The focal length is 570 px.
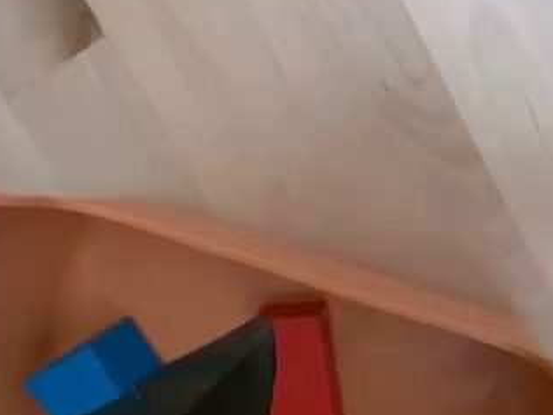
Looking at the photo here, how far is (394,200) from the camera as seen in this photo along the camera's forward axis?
0.645 feet

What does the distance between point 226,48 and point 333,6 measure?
0.129ft

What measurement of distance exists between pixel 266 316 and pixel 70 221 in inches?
3.00

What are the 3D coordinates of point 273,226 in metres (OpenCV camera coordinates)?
(0.000, 0.007, 0.210)

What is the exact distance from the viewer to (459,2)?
0.179m

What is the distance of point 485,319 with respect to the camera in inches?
6.65

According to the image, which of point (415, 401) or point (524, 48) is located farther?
point (415, 401)

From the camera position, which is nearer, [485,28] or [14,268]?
[485,28]

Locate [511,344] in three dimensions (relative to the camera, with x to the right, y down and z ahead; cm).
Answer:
(6.3, 3.7, 14.2)

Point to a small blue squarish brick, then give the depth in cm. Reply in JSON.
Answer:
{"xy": [91, 373], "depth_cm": 20.1}

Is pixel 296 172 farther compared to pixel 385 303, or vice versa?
pixel 296 172

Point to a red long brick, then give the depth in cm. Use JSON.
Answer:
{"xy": [303, 400], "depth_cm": 20.1}

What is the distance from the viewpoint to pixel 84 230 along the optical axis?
8.70 inches

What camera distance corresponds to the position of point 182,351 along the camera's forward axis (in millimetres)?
226

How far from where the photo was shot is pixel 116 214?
0.542ft

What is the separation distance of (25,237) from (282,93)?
9.5cm

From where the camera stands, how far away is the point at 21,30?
0.221m

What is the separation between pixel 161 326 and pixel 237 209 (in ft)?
0.182

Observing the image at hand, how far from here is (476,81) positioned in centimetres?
18.2
